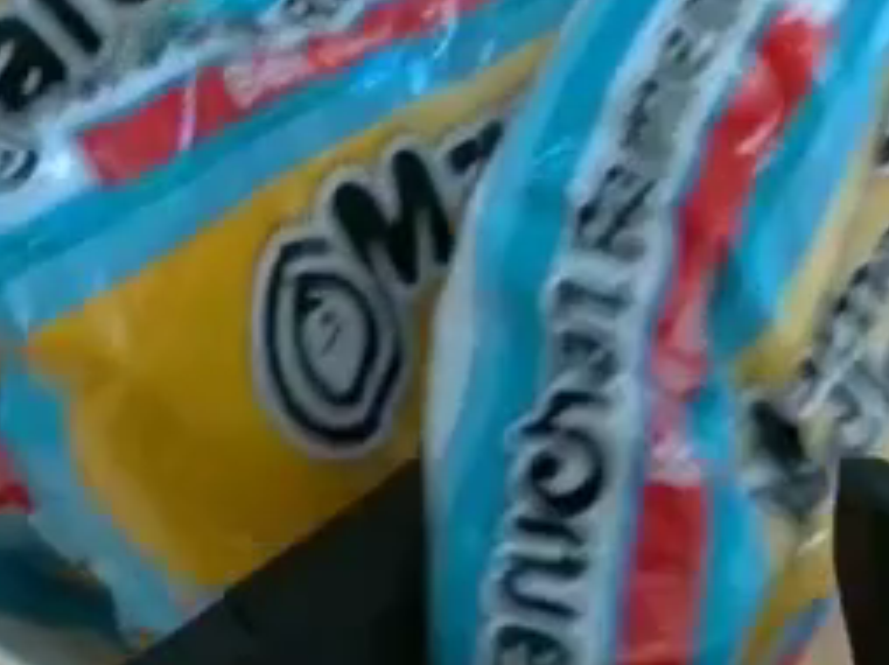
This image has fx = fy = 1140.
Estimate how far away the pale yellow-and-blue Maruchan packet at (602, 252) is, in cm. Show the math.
Physical size ≈ 2.7 cm
Edges: (475, 215), (817, 317)
Size in pixels = √((817 - 475)² + (317 - 215)²) = 357 px
Distance = focal length × physical size / size in pixels = 1140 × 2.7 / 357 = 8.6 cm
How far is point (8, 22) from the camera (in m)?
0.113
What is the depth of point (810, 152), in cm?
8.4
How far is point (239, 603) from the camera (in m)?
0.075
